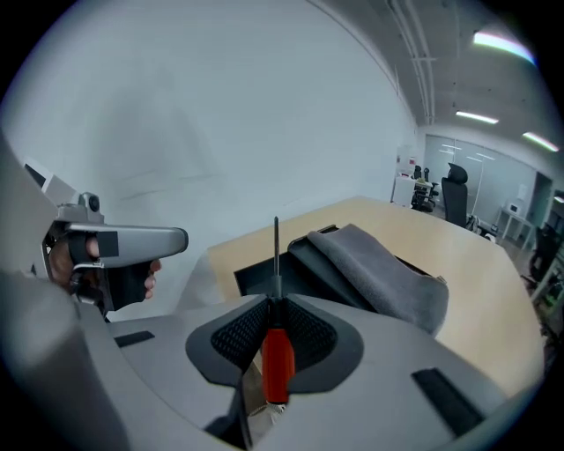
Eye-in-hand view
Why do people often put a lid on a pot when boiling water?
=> The lid traps heat, so the water boils faster and uses less energy.
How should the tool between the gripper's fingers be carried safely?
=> Hold it firmly by the handle and keep the pointed metal tip away from people.
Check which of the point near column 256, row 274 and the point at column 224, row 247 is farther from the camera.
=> the point at column 224, row 247
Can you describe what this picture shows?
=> A gripper holds a screwdriver with a reddish-orange handle near a wooden-topped table, where a grey cloth lies over a black object, with office chairs in the background.
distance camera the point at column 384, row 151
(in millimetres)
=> 1016 mm from the camera.
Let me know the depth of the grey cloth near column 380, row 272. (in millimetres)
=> Roughly 171 mm.
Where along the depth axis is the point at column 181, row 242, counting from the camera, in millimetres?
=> 94 mm or so.
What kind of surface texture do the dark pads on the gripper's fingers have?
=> They have a fine, grid-like texture of small raised or dimpled dots.
